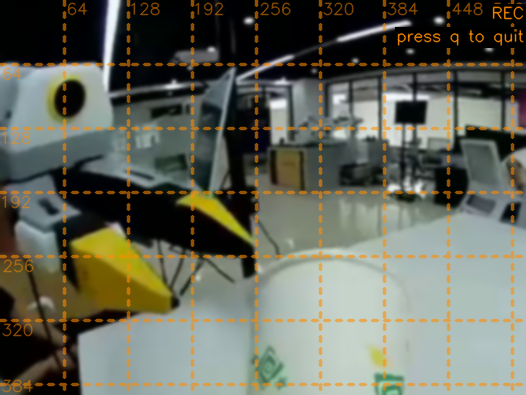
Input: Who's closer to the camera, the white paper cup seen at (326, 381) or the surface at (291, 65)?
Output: Pretty sure it's the white paper cup seen at (326, 381).
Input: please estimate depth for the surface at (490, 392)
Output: I'd estimate 0.27 meters.
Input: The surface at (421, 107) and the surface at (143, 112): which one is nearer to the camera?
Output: The surface at (421, 107) is in front.
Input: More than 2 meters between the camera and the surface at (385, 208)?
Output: yes
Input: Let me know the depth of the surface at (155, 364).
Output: It's roughly 0.41 meters from the lens.
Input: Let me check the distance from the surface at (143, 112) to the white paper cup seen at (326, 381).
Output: About 6.67 meters apart.
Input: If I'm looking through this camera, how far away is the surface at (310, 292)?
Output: Looks like 0.10 meters.
